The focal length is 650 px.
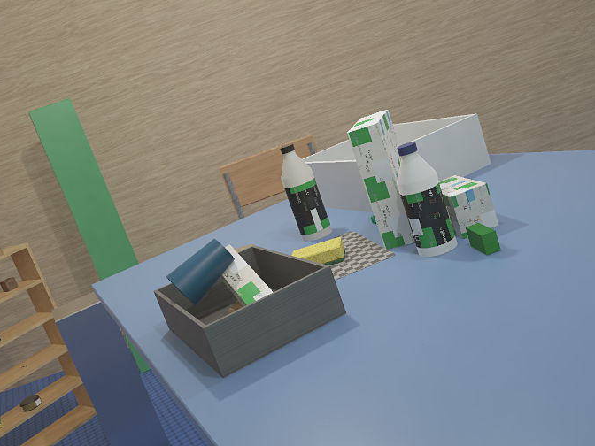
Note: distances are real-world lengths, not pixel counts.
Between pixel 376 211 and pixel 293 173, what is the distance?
274 mm

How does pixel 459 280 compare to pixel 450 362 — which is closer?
pixel 450 362

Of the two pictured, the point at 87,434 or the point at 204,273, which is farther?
the point at 87,434

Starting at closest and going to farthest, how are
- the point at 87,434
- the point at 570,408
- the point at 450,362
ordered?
the point at 570,408 → the point at 450,362 → the point at 87,434

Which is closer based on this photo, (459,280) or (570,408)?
(570,408)

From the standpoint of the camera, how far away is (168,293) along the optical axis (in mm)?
1117

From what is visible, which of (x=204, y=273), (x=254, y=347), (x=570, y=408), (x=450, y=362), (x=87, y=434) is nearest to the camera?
(x=570, y=408)

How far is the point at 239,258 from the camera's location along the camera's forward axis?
106.0 centimetres

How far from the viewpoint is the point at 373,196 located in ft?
3.678

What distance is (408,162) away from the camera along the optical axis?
40.03 inches

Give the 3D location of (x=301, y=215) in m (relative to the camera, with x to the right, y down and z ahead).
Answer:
(0.008, -0.016, 1.365)

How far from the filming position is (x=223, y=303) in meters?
1.152

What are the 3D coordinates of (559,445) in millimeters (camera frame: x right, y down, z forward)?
(209, 178, 525)

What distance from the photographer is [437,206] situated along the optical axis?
1020mm

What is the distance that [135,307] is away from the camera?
1.340m

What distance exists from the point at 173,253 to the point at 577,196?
1.038 metres

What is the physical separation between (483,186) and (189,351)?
1.766 feet

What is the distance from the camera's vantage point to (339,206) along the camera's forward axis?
1567mm

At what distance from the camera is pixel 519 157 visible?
1464 millimetres

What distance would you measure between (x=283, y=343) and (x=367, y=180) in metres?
0.357

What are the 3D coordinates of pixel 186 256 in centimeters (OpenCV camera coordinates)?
(-28.5, 8.5, 164.6)

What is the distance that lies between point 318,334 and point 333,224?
58.0 cm

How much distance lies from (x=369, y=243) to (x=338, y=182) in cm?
33.6
